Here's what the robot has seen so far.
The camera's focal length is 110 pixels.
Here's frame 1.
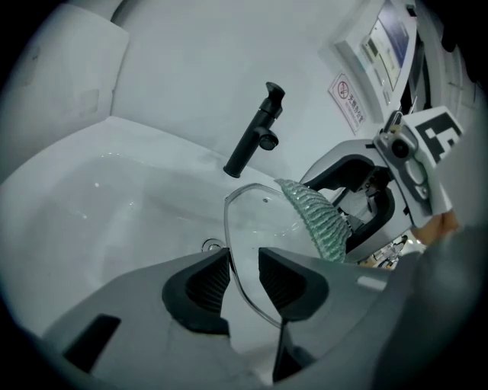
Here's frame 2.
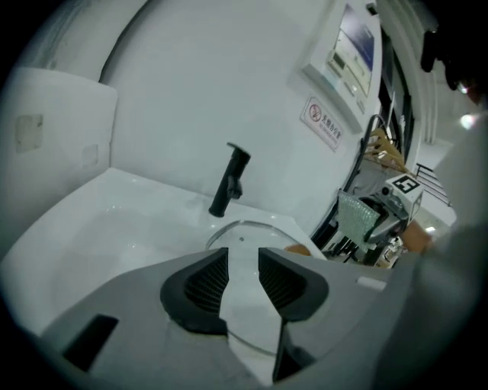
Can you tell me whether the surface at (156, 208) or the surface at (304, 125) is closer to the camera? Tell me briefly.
The nearer one is the surface at (156, 208).
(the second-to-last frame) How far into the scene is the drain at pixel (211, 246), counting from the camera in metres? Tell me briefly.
Estimated at 0.237m.
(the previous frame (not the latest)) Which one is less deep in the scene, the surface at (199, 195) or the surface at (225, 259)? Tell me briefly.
The surface at (225, 259), by the look of it.
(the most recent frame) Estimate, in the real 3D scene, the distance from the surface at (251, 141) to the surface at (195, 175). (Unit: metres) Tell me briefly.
Somewhere around 0.206m.
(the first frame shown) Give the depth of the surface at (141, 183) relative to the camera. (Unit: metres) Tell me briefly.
It's 0.171m away.
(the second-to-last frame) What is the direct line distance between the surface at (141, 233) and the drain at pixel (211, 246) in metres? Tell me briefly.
It comes to 0.144m.
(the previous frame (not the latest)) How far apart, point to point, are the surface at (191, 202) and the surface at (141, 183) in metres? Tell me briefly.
About 0.107m, straight-line.
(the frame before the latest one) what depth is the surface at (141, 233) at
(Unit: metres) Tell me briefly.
Looks like 0.170m.
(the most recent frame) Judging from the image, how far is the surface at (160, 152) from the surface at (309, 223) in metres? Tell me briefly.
The distance is about 0.716m.
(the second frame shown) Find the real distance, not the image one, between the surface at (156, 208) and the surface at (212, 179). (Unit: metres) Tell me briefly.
Roughly 0.184m.
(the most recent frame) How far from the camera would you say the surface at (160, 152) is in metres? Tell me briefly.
Looks like 0.288m.
